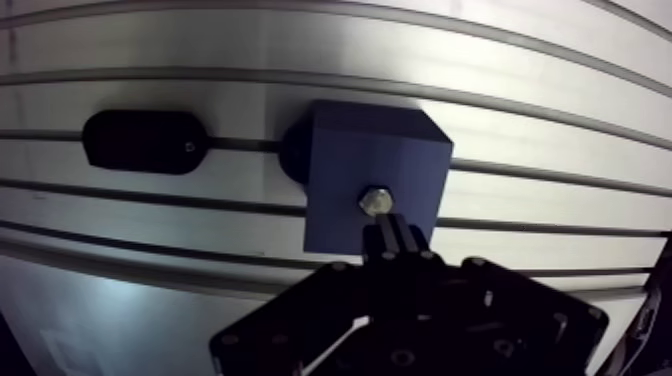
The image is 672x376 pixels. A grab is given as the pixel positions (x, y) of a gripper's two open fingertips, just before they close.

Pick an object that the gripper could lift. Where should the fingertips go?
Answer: [[397, 217], [416, 97]]

